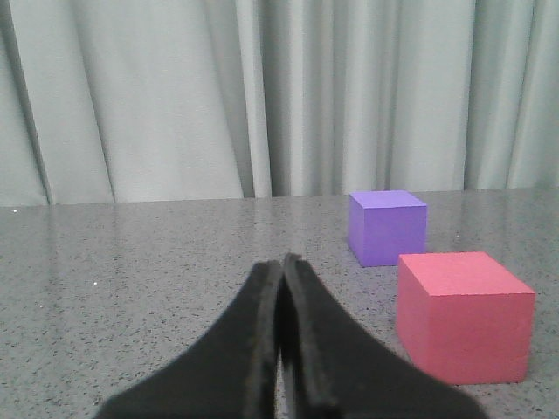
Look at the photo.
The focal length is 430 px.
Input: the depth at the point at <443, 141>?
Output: approx. 67.2 cm
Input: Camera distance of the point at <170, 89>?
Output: approx. 63.1 cm
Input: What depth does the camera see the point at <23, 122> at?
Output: approx. 63.1 cm
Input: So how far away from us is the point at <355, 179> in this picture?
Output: approx. 68.5 cm
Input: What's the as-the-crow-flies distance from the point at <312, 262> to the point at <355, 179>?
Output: approx. 28.7 cm
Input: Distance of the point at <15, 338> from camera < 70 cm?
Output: yes
